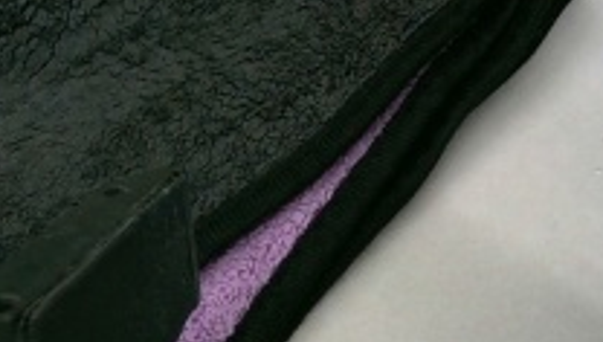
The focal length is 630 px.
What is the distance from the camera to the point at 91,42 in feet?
0.65

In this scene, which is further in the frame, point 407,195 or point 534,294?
point 407,195

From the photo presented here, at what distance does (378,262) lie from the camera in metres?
0.15

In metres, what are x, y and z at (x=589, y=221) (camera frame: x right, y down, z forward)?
(0.067, 0.012, 0.137)

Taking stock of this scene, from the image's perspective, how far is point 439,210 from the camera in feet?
0.50

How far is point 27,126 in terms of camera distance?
0.19 metres

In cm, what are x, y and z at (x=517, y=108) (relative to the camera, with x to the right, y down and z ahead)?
(5.8, -1.7, 16.2)

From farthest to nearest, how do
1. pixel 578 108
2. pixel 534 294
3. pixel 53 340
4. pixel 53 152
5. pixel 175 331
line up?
pixel 53 152
pixel 578 108
pixel 534 294
pixel 175 331
pixel 53 340

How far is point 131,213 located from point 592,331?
9.6 centimetres

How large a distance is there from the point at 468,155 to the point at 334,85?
0.04 meters

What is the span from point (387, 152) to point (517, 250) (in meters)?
0.04

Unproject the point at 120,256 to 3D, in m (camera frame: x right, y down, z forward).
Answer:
(-0.020, 0.009, 0.076)

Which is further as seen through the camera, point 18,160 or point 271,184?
point 18,160

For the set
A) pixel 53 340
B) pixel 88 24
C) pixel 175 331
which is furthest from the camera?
pixel 88 24

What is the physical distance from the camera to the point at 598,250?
5.23 inches

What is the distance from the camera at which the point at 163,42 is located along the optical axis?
189mm

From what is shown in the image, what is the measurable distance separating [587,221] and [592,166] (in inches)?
0.61

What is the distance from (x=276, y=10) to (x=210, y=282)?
79 millimetres

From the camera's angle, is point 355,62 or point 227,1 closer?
point 355,62

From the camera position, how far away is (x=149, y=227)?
0.08 meters

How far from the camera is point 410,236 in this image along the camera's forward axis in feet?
0.50

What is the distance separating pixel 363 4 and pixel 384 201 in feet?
0.18

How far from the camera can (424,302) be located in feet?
0.46
